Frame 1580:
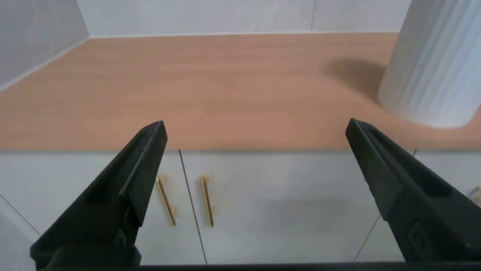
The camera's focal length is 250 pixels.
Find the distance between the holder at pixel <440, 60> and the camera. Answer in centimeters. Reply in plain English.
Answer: The depth is 35.1 centimeters.
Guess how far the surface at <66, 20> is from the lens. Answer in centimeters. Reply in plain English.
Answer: Estimated at 73.6 centimeters.
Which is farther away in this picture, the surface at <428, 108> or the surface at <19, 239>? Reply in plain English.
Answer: The surface at <19, 239>, I'd say.
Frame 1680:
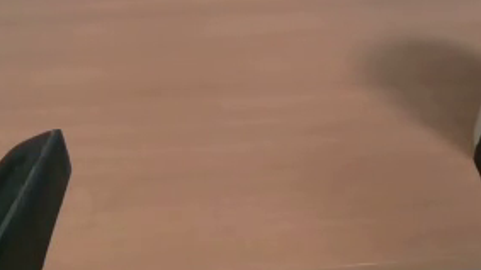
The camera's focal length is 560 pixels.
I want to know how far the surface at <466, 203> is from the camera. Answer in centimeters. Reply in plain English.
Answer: Close to 44.0 centimeters.
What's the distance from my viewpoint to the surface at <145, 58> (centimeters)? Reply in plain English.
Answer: It's 64.7 centimeters away.
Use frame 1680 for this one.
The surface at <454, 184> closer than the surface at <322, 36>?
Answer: Yes
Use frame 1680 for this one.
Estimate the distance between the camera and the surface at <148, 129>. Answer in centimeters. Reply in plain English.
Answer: About 52.5 centimeters.
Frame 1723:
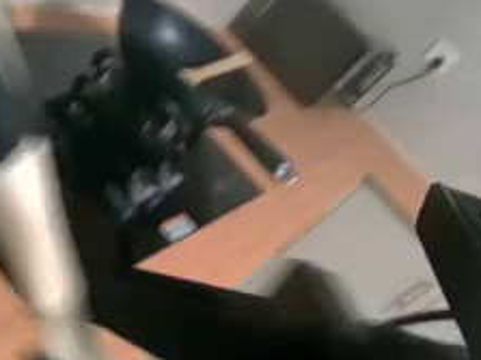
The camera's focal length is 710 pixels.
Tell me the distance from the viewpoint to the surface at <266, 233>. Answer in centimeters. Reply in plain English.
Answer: I'd estimate 104.1 centimeters.
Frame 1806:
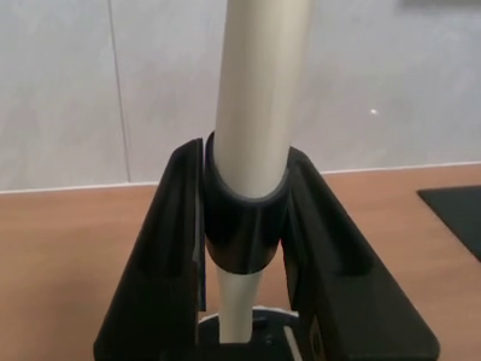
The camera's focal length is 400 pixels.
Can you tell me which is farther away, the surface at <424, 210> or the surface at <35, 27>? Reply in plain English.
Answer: Farther: the surface at <424, 210>
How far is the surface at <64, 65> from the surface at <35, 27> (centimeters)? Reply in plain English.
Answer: 6.3 centimeters or so.
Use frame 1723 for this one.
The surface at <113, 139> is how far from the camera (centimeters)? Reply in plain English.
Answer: The camera is 88.8 centimeters from the surface at <113, 139>.
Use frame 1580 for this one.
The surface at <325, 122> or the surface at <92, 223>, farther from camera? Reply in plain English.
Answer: That's the surface at <325, 122>.
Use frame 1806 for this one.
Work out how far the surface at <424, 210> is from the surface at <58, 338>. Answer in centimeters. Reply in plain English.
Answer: I get 54.8 centimeters.
